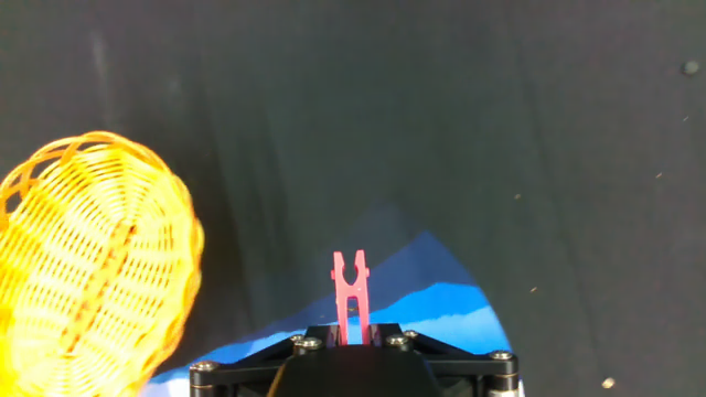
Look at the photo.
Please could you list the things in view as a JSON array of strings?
["yellow woven basket", "pinkish-red clamp", "black gripper", "blue and white item", "dark surface"]

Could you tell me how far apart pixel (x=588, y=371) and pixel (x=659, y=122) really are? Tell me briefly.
roughly 16.6 cm

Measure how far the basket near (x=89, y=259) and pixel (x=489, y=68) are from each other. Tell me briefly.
About 29.9 cm apart.

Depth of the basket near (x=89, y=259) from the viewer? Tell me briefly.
Approximately 34.0 cm.

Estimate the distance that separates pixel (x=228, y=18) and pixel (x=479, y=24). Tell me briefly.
Around 17.4 cm.

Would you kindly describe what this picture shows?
A black gripper with a small pinkish-red clamp is seen over a dark surface, with a yellow woven basket to the left and something blue and white beneath the gripper.

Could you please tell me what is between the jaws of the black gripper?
A small pinkish-red clamp is between the jaws of the black gripper.

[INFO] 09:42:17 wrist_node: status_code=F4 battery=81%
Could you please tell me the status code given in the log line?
The status code in the log line is F4.

